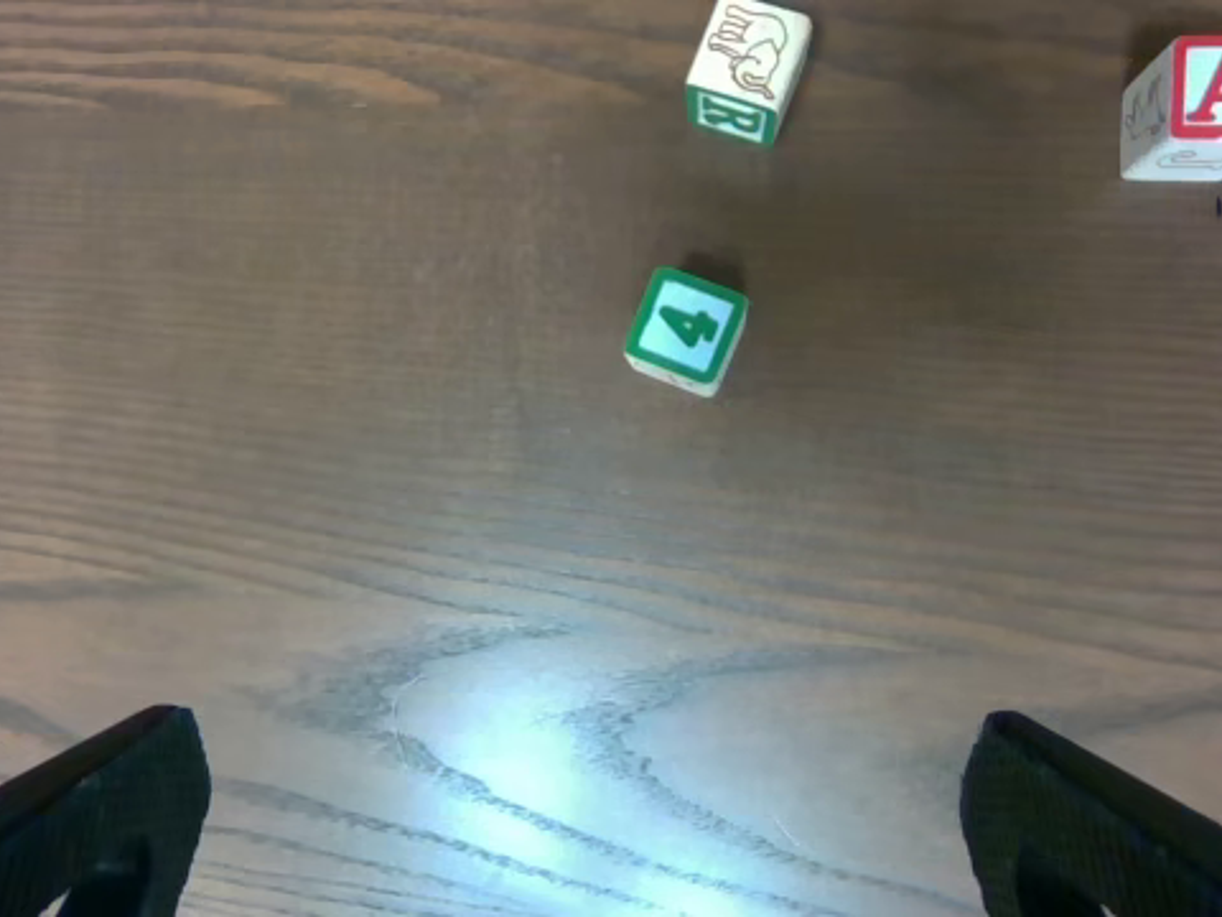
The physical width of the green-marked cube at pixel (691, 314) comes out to 31 millimeters.
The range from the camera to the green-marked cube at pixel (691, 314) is 248 millimeters.
